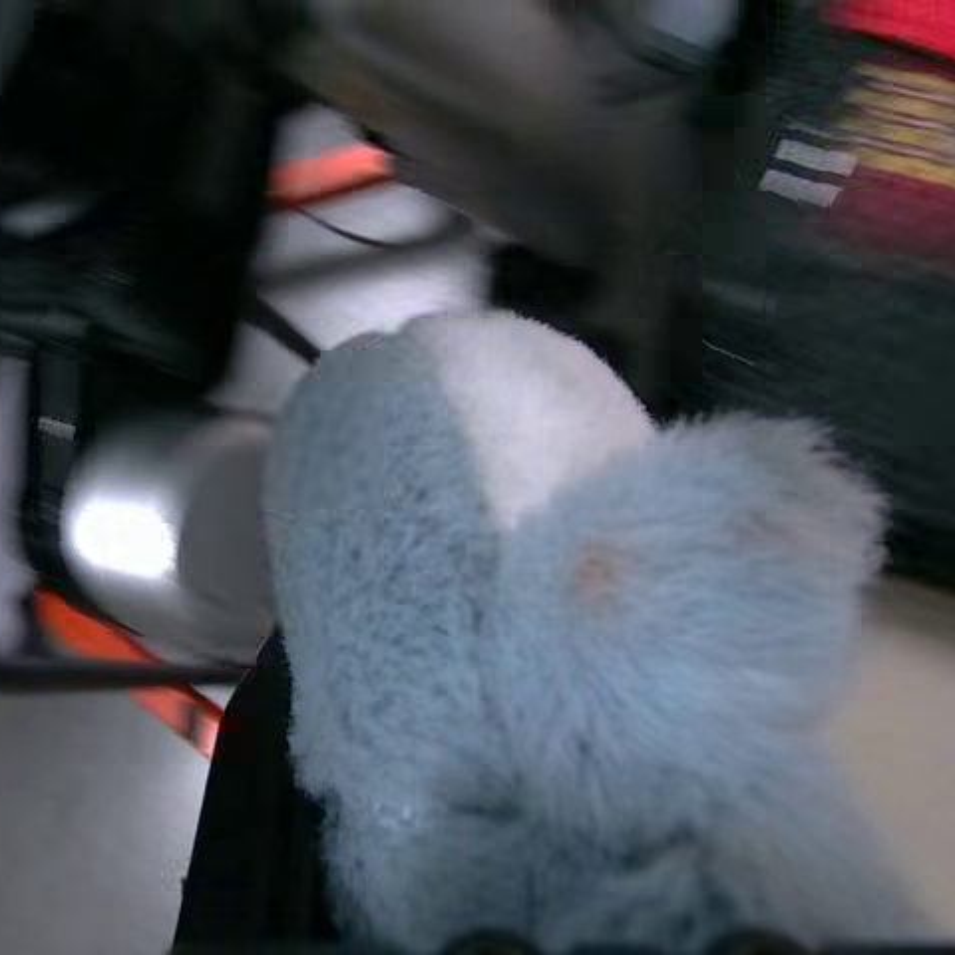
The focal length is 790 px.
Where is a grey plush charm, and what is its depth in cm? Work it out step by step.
Pixel: (568, 615)
Opposite edges: (293, 666), (855, 609)
Span in pixels = sqrt((855 - 293)**2 + (666 - 609)**2) = 565 px
Actual span ~ 4.5 cm
Distance = focal length * actual span / span in pixels = 790 * 4.5 / 565 = 6.3 cm
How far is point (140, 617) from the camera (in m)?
0.254
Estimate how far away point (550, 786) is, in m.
0.058
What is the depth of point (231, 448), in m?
0.255
